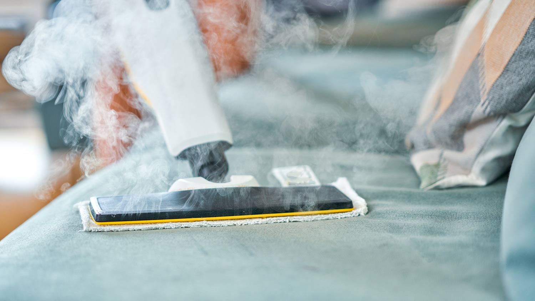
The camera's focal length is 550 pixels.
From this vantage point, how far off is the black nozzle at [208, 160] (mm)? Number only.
634
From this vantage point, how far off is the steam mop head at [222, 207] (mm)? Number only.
559
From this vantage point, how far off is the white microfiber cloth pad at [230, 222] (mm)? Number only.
553
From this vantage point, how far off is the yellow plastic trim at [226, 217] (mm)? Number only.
558
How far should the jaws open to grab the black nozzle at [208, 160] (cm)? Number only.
5.8
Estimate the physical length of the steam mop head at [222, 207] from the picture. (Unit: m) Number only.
0.294
